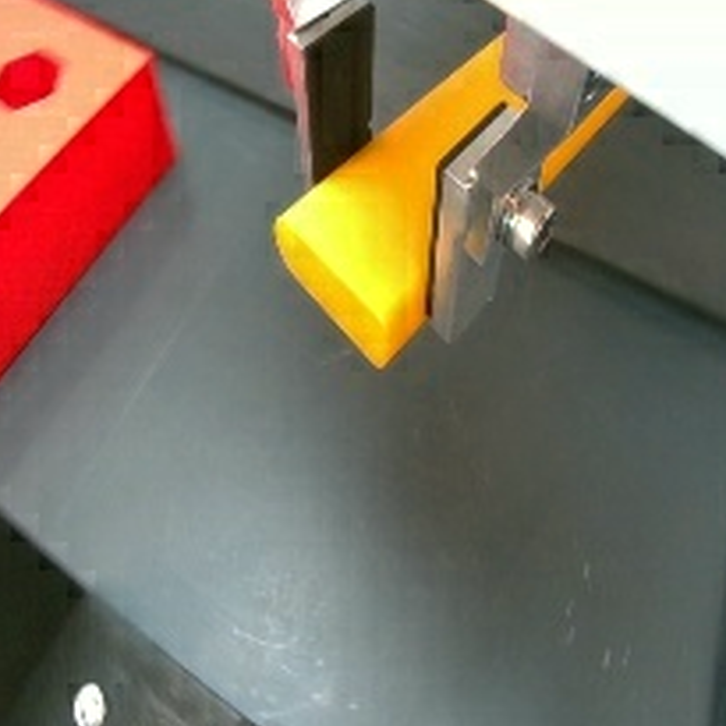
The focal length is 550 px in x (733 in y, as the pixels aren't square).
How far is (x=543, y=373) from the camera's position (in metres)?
0.249

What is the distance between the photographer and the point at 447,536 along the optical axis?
219 mm

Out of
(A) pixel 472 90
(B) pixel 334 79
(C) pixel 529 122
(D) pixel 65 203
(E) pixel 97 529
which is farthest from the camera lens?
(D) pixel 65 203

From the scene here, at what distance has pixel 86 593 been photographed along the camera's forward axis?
0.675 feet

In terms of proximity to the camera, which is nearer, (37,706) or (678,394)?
(37,706)

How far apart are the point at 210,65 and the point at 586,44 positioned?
31.1 cm

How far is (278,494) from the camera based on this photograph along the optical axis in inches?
8.96

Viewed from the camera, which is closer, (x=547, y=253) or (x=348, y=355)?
(x=348, y=355)

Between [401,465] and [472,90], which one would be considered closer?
[472,90]

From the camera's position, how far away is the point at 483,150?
0.340ft

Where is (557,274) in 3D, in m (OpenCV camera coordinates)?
(0.097, -0.033, 0.272)

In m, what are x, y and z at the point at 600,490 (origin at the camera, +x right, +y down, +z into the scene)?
(0.097, 0.039, 0.225)

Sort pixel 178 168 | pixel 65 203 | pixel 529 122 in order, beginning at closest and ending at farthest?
pixel 529 122 < pixel 65 203 < pixel 178 168

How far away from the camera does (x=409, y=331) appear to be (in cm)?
13.1

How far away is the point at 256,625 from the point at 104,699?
5.3cm

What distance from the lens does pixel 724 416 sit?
0.779 feet

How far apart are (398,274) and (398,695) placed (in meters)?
0.124

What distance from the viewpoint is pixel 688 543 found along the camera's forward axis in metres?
0.215

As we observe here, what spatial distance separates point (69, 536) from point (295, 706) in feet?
0.344

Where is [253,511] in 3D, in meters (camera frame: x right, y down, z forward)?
(-0.044, 0.045, 0.224)

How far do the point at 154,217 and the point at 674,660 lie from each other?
27.9cm

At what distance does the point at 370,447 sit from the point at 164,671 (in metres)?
0.099

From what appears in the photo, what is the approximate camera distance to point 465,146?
10.7 centimetres
